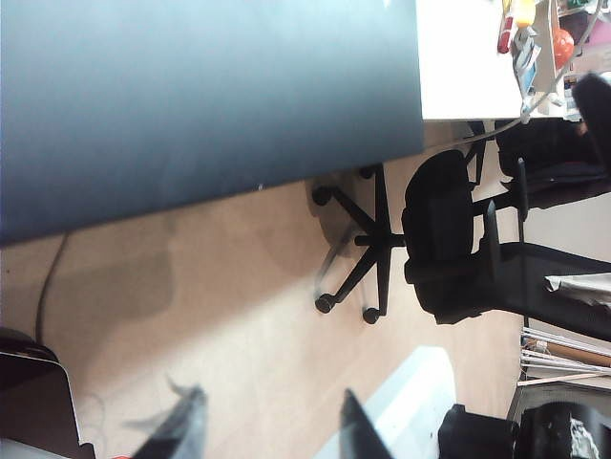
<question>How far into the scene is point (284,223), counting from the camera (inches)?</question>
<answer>~56.8 in</answer>
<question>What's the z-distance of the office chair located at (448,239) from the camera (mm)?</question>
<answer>~1423 mm</answer>
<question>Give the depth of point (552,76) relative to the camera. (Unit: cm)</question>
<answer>~80.7 cm</answer>
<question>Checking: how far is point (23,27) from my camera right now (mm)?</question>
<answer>~100 mm</answer>
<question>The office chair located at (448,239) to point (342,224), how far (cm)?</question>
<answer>~45.8 cm</answer>
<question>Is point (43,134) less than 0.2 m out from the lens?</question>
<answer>yep</answer>
